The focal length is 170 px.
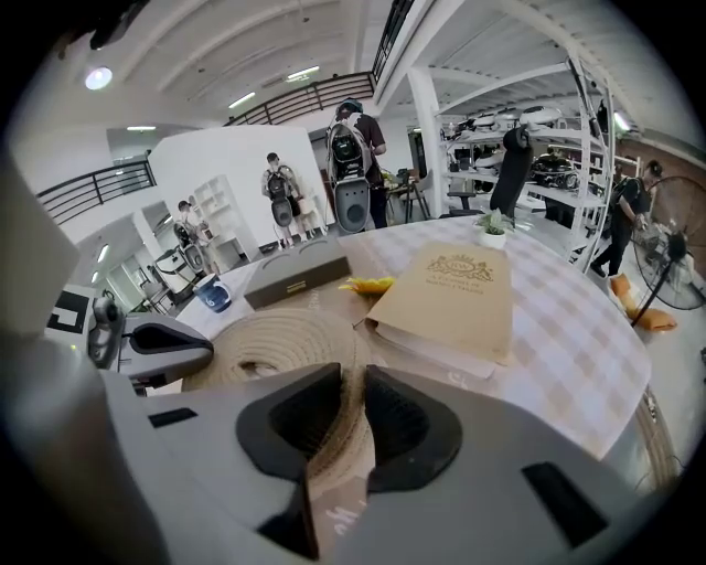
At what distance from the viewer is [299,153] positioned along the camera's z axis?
8.132 ft

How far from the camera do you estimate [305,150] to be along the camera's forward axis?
2.457 m

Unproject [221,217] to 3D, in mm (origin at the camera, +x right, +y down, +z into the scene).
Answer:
(-2762, -1382, 2793)

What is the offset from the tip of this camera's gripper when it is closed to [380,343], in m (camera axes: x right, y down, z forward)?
(0.040, 0.024, 0.102)

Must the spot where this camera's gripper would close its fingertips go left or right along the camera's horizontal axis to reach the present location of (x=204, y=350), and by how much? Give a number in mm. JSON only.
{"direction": "left", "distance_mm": 155}

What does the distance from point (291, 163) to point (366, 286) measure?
133.70 inches

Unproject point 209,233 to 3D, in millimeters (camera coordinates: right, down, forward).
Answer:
(-3159, -1113, 2875)

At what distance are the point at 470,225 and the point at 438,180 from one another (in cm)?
223.9

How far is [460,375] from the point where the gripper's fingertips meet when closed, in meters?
0.136

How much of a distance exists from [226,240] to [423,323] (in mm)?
3971

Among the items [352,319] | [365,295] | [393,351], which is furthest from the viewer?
[365,295]

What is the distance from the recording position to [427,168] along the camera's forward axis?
2.098 meters

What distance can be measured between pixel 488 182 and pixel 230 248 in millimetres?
4930

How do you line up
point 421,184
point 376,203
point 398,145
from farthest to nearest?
point 398,145 → point 421,184 → point 376,203

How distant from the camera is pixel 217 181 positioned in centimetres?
238.8

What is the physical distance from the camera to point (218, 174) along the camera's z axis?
235.0 cm

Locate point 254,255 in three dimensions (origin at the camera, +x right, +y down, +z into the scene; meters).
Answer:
(-2.106, -0.613, 3.186)

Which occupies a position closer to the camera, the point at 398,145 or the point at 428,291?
the point at 428,291

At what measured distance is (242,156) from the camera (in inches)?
90.15

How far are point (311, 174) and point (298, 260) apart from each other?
3134 millimetres

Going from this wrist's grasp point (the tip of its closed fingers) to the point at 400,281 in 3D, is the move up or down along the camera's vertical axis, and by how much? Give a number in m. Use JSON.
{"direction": "up", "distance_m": 0.057}

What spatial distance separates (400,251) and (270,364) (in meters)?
0.358

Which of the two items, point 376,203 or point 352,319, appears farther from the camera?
point 376,203

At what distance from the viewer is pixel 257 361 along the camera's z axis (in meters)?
0.146

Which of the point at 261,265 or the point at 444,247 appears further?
the point at 261,265

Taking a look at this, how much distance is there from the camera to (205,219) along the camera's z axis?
270.7 cm

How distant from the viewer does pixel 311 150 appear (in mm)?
2476
